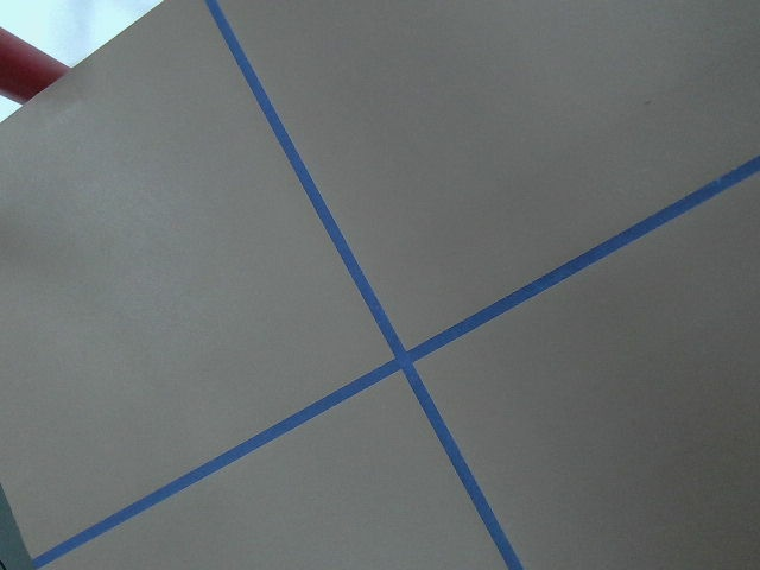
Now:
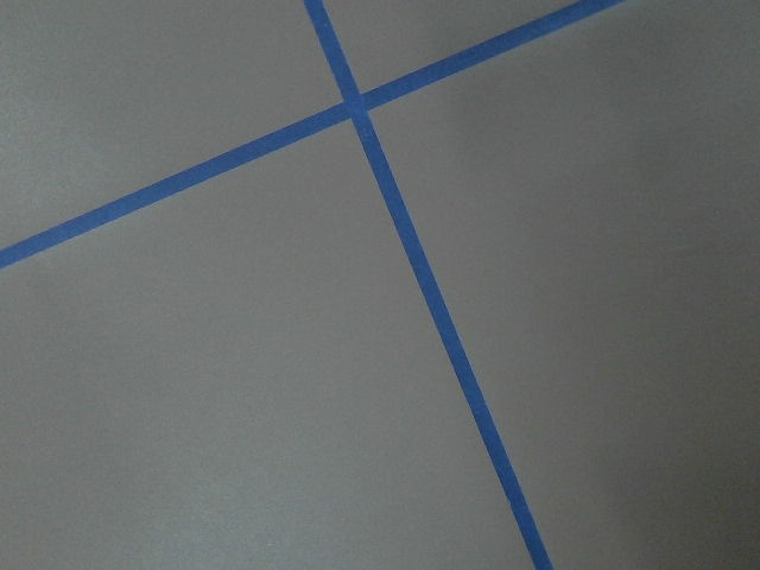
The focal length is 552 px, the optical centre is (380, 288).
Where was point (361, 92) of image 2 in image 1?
[407, 349]
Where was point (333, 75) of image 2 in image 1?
[386, 339]
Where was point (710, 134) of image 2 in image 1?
[688, 354]
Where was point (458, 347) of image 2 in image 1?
[505, 540]
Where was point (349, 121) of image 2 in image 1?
[400, 371]
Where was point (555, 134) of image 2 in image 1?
[558, 366]
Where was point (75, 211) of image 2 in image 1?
[220, 449]
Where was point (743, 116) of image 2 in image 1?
[714, 337]
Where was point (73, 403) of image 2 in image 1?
out of view
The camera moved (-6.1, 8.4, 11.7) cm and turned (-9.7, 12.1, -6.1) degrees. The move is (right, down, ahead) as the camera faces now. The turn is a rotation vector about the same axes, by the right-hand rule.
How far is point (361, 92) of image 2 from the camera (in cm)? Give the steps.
In image 1: (407, 349)
Lens distortion: small
Corrected for the turn = (407, 349) rotated by (9.7, -12.1, 6.1) degrees = (288, 252)
Shift in y = 252 - 92 = 160 px
Pixels from centre = 252 - 288 = -36 px
Depth = (focal length * move down - pixels from centre * move ahead) / shift = (552 * 8.4 - (-36) * 11.7) / 160 = (4636.8 - (-421.2)) / 160 = 5058 / 160 = 31.6 cm
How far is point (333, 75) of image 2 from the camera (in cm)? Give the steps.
In image 1: (386, 339)
Lens distortion: small
Corrected for the turn = (386, 339) rotated by (9.7, -12.1, 6.1) degrees = (267, 239)
Shift in y = 239 - 75 = 164 px
Pixels from centre = 239 - 288 = -49 px
Depth = (focal length * move down - pixels from centre * move ahead) / shift = (552 * 8.4 - (-49) * 11.7) / 164 = (4636.8 - (-573.3)) / 164 = 5210.1 / 164 = 31.8 cm
